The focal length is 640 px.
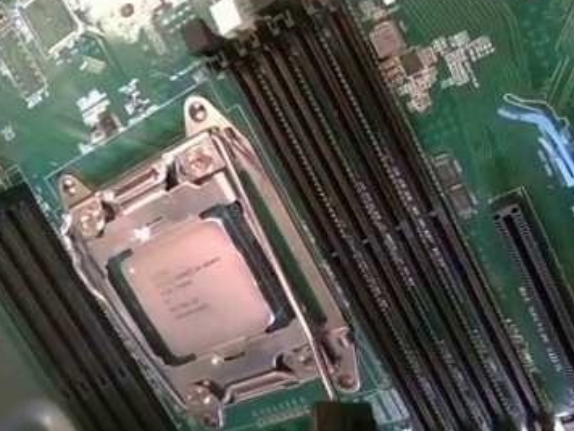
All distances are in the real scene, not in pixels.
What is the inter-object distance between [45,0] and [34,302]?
10.4cm

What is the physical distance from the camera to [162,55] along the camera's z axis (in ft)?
0.602

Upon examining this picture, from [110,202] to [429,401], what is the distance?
0.381 ft

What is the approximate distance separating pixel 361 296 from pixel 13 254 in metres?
0.125

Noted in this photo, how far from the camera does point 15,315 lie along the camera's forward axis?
23.1 centimetres

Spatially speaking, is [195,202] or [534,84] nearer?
[534,84]

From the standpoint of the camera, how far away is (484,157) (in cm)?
16.3

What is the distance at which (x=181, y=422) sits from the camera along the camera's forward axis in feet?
0.753

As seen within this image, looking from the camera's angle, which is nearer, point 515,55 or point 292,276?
point 515,55

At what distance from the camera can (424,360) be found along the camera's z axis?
0.182 m

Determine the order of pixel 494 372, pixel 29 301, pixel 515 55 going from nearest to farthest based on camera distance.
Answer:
pixel 515 55 < pixel 494 372 < pixel 29 301

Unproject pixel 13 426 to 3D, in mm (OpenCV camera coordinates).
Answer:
(-102, 79, 232)

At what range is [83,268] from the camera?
214 millimetres

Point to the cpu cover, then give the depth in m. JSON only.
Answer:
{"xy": [262, 360], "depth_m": 0.199}

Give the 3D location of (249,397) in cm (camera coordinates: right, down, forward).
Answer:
(-1.3, 6.1, 20.8)

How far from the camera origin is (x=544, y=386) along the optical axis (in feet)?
0.583

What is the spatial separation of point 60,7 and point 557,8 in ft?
0.448

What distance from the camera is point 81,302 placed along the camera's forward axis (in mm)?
220
